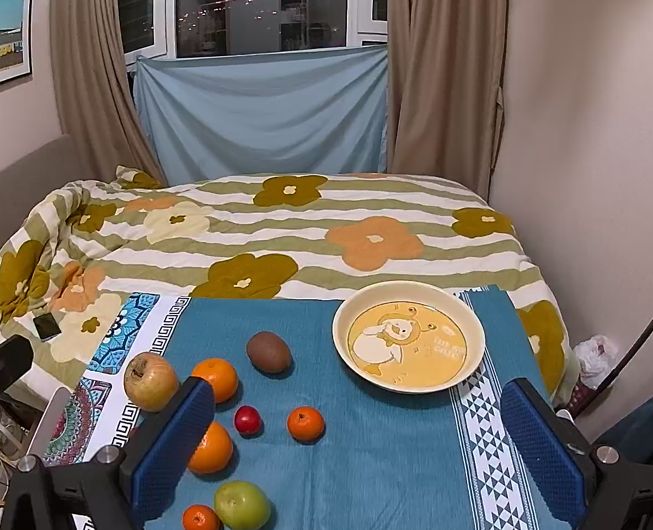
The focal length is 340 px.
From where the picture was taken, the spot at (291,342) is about 1.5 ft away.
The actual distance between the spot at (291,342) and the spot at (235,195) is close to 3.2 ft.
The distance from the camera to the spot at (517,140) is 3.9 ft.
